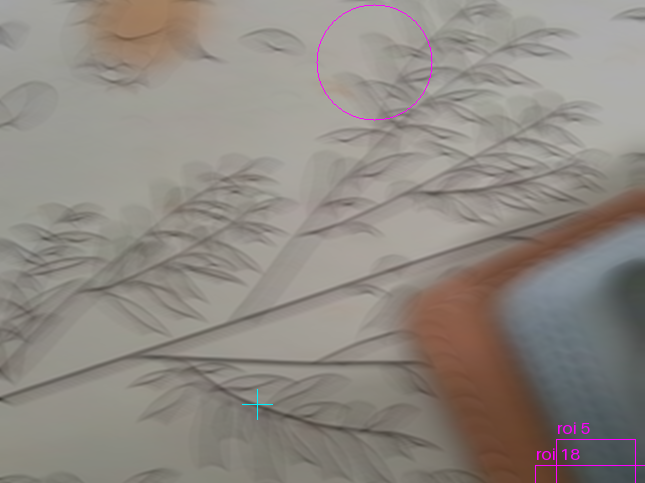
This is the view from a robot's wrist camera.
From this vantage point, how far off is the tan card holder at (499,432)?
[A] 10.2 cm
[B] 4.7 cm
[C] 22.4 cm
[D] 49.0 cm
A
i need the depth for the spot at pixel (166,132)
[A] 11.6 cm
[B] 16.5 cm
A
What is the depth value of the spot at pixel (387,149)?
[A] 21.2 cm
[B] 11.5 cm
B
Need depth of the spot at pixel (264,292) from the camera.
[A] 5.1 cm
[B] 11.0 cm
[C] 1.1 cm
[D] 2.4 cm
B
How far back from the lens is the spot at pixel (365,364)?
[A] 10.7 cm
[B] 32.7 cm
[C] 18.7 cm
A
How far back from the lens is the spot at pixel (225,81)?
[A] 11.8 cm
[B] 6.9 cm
A
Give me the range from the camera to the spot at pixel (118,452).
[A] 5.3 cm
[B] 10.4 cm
B
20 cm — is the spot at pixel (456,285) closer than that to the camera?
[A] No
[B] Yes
B
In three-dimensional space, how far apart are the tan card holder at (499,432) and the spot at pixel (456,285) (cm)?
2.2 cm
